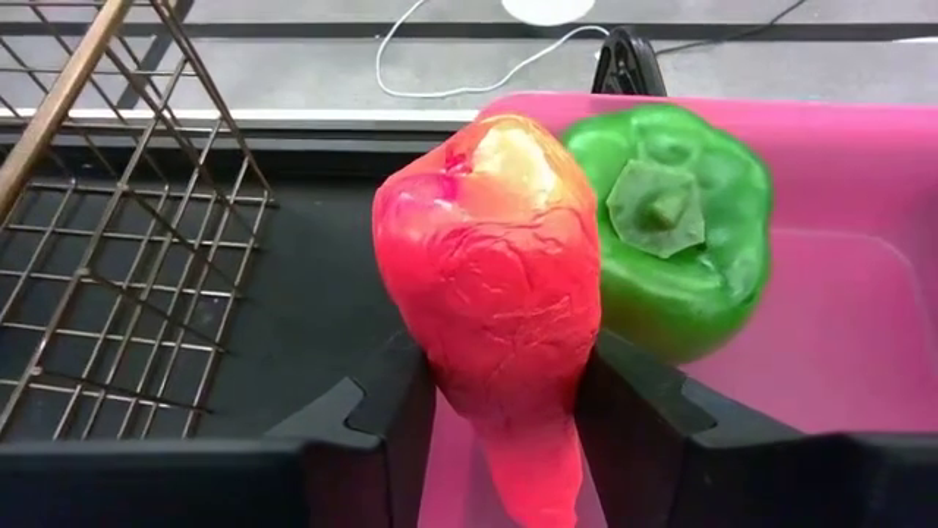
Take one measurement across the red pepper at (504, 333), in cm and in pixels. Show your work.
Physical size: about 3.3 cm
Edge pixels: (433, 371), (598, 284)
Size in the image = sqrt((598 - 433)^2 + (371 - 284)^2) = 187 px
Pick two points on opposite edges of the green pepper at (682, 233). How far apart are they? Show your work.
Physical size: about 7.6 cm
Edge pixels: (654, 104), (708, 352)
Size in the image = sqrt((708 - 654)^2 + (352 - 104)^2) = 254 px
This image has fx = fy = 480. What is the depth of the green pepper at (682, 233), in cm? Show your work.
Depth = focal length * physical size / size in the image = 480 * 7.6 / 254 = 14.4 cm
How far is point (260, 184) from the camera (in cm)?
24.6
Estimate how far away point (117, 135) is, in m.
0.25
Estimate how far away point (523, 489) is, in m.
0.12
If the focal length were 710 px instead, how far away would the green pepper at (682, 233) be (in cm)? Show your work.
Depth = focal length * physical size / size in the image = 710 * 7.6 / 254 = 21.2 cm
